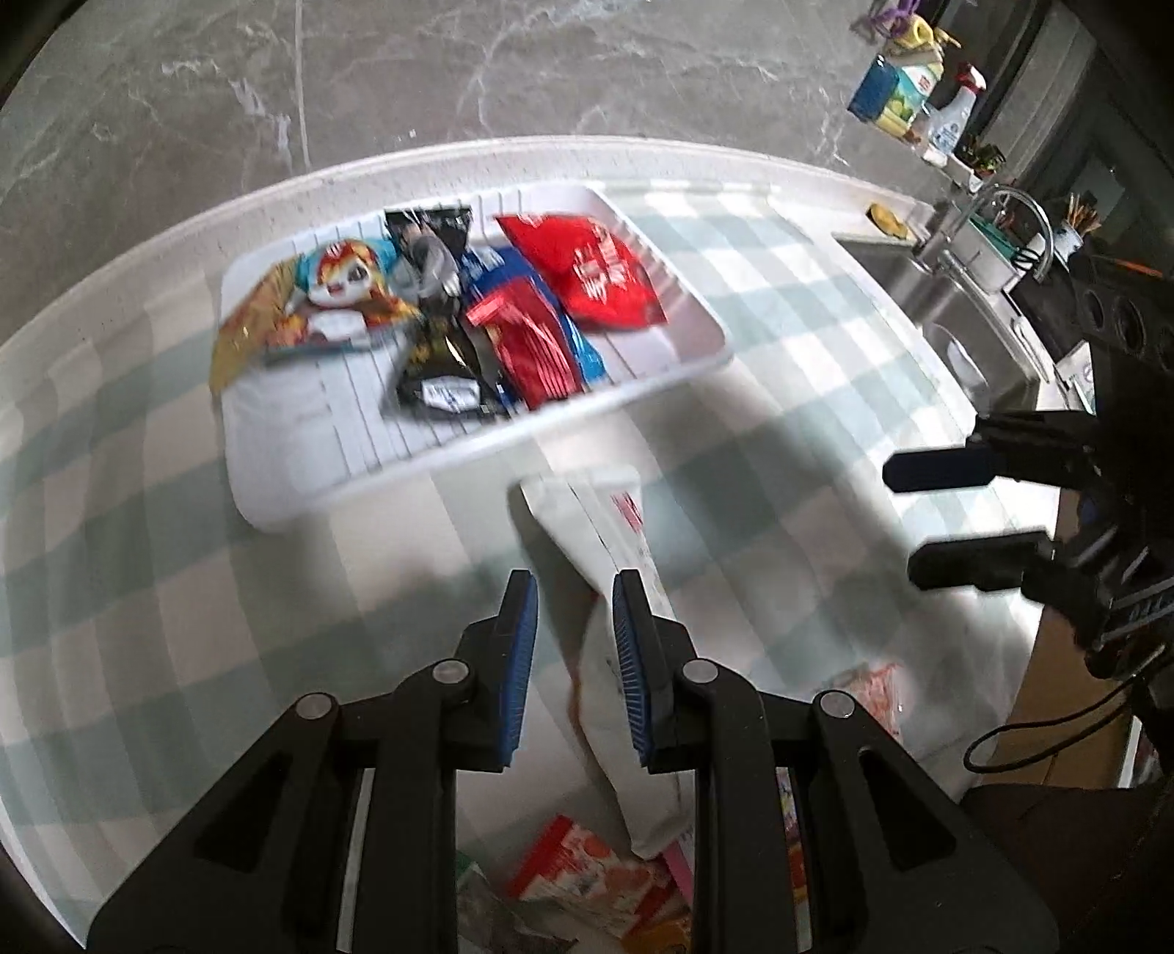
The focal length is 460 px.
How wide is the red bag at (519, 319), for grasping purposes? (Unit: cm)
3.3

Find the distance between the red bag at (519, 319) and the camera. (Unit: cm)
19.5

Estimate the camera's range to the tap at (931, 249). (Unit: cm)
64.9

